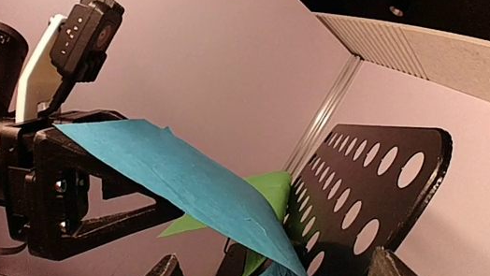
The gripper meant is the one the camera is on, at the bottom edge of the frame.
1. Would you say the blue sheet at column 195, row 197 is left or right of the gripper? Use a full sentence.
With respect to the fingers, the blue sheet at column 195, row 197 is located on the left.
2. teleop check: sideways distance from claw to the black perforated music rack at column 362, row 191? I need it in cm. Use a full sentence.
The arm's lateral step to align the jaws with the black perforated music rack is 6.0 cm right.
3. find the forward offset of the blue sheet at column 195, row 197 from the fingertips along the gripper's pointing direction
I need it in cm. Use a full sentence.
The forward offset of the blue sheet at column 195, row 197 from the gripper's fingertips along the gripper's pointing direction is 5.7 cm.
4. From fingertips to the green sheet at column 273, row 184, what's the distance? I need it in cm. Use a full sentence.
Right now, the green sheet at column 273, row 184 is 39.8 cm from the gripper tips.
5. What's the approach-axis offset to the black perforated music rack from the fingertips? I need it in cm. Use a full sentence.
Projected onto the approach axis, the distance from the fingertips to the black perforated music rack comes to 10.0 cm.
